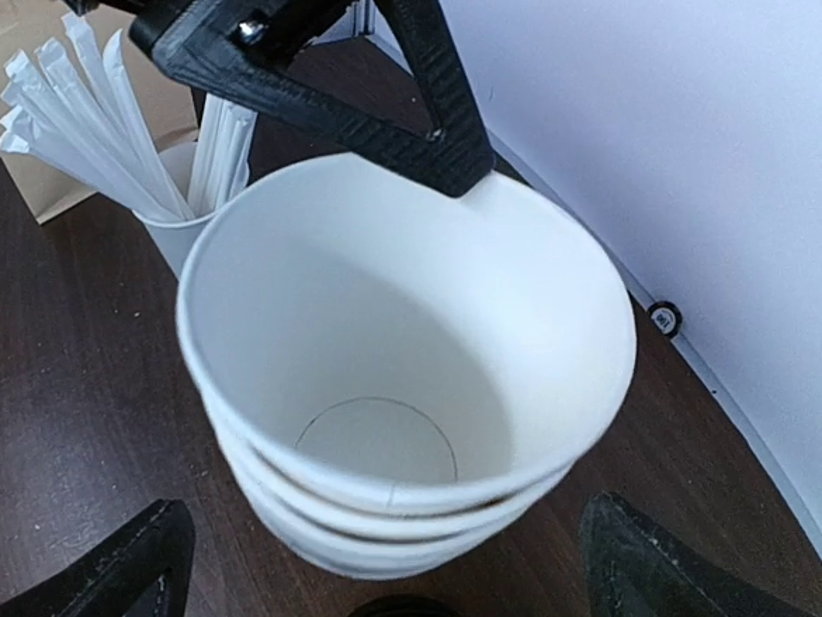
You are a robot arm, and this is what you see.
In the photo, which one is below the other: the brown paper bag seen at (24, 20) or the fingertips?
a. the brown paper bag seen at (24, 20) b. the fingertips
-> b
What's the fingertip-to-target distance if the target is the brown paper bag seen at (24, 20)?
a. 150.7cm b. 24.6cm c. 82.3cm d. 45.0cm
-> d
